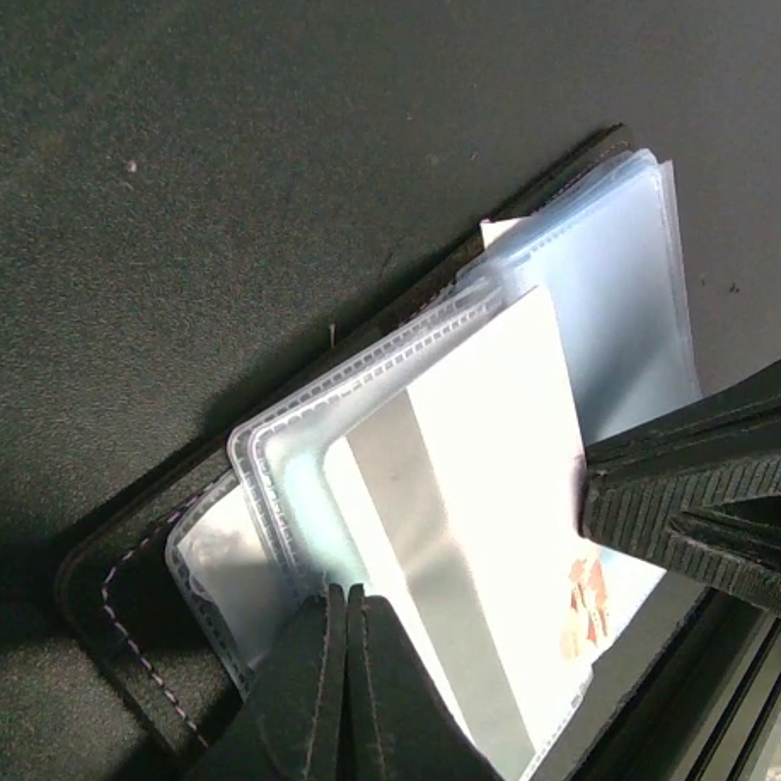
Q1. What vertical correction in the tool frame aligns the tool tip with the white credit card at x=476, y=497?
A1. up by 0.3 inches

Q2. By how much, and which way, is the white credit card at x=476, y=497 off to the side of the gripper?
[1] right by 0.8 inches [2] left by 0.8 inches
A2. [1] right by 0.8 inches

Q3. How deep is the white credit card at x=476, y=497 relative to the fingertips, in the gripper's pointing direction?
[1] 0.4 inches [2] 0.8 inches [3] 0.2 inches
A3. [2] 0.8 inches

